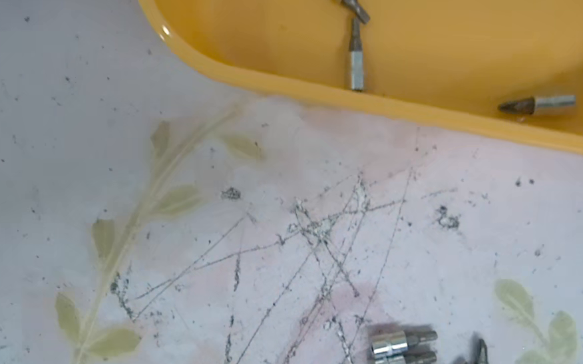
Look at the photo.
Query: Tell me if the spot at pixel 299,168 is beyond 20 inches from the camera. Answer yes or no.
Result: no
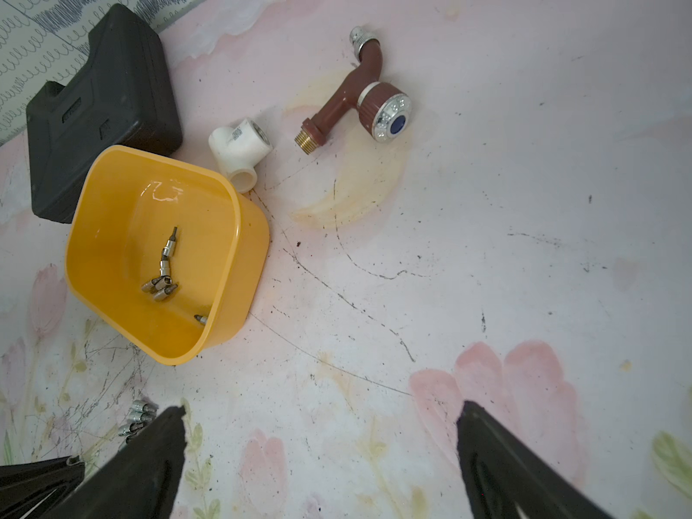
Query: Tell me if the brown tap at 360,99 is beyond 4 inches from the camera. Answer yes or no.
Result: yes
